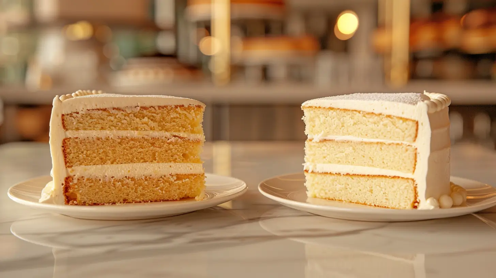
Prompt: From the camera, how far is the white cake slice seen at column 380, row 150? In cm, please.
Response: 60.9

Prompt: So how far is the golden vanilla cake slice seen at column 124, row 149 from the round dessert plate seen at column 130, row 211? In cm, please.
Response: 8.9

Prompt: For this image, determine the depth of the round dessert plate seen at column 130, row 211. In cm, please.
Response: 53.1

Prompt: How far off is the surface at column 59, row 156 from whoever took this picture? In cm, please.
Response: 59.4

